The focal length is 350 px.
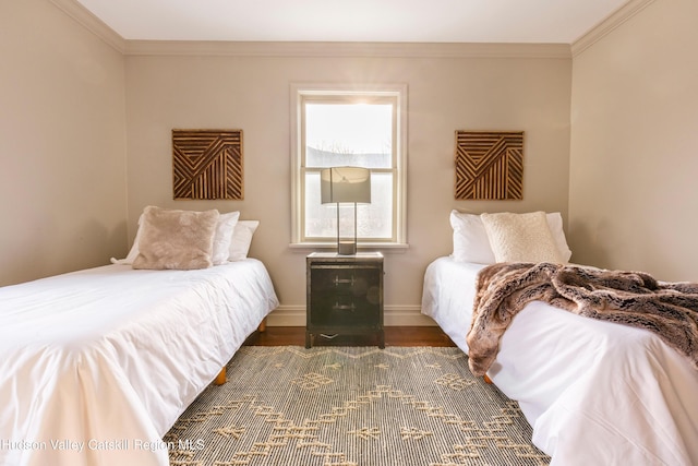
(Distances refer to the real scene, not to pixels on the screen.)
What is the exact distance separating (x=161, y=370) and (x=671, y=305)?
1.87 m

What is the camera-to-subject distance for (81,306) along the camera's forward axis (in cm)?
140

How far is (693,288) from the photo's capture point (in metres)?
1.38

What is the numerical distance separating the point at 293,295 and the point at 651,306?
2497mm

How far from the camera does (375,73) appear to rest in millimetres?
3076

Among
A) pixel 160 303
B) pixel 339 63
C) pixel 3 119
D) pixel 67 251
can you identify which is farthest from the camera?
pixel 339 63

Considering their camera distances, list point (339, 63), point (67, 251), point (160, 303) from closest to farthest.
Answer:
point (160, 303), point (67, 251), point (339, 63)

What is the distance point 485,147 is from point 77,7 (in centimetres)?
335

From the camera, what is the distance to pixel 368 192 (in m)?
2.72

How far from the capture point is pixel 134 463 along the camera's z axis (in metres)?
0.98

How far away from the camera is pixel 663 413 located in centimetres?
101

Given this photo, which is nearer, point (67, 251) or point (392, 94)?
point (67, 251)

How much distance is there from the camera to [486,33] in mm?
2871

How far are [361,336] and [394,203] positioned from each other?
4.02 feet

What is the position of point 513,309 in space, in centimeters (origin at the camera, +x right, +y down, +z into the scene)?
(74, 34, 157)

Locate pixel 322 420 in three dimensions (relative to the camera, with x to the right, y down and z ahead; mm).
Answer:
(-128, 899, 1667)

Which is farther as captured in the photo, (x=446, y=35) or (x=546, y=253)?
(x=446, y=35)

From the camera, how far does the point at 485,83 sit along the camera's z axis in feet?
10.1

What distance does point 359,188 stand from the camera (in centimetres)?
271

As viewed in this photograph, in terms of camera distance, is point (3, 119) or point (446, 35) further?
point (446, 35)

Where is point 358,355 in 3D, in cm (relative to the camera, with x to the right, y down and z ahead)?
(7, 87, 246)

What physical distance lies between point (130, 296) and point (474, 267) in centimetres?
210

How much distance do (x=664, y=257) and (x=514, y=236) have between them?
34.6 inches
